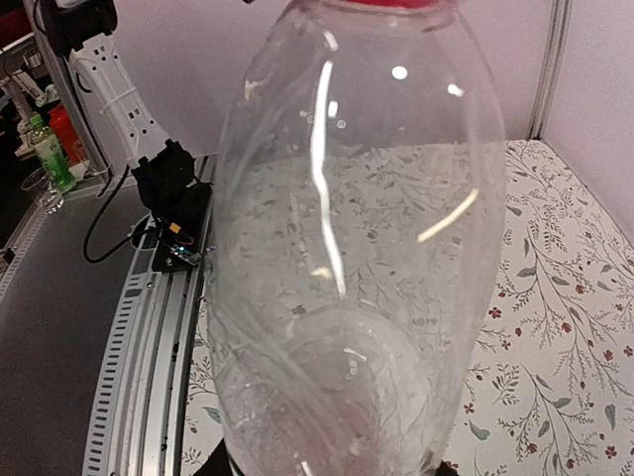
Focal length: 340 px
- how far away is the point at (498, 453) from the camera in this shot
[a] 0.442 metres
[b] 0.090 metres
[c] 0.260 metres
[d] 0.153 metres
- [c] 0.260 metres
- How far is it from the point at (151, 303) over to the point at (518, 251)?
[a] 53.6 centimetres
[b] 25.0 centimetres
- [a] 53.6 centimetres
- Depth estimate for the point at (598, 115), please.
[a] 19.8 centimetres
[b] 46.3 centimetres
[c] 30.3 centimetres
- [b] 46.3 centimetres
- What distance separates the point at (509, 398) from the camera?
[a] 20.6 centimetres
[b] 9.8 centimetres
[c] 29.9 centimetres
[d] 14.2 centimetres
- [c] 29.9 centimetres
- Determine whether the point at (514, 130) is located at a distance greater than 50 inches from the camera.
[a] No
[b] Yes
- [a] No
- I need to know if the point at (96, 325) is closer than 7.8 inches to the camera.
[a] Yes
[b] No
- [b] No
